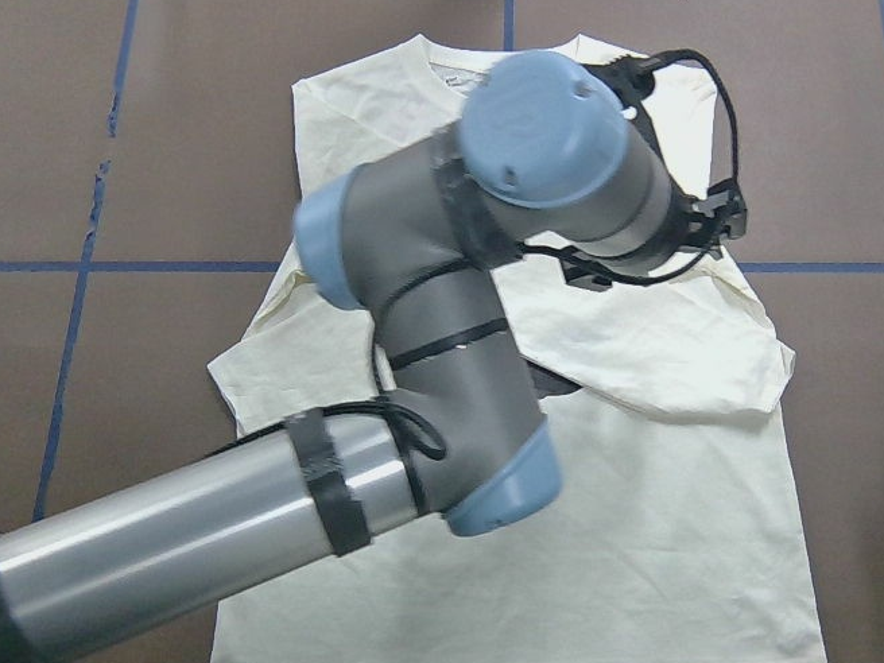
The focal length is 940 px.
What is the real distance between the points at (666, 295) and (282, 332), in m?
0.358
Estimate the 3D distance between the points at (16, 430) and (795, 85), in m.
0.821
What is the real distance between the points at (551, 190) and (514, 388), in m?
0.115
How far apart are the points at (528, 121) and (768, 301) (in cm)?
48.8
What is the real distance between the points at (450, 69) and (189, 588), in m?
0.659
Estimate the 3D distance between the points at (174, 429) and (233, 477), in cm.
38.5
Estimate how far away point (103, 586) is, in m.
0.464
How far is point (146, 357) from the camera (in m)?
0.860
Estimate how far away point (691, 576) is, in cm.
79.4
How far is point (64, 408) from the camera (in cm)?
84.5
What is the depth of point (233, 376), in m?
0.850
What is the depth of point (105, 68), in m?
0.977
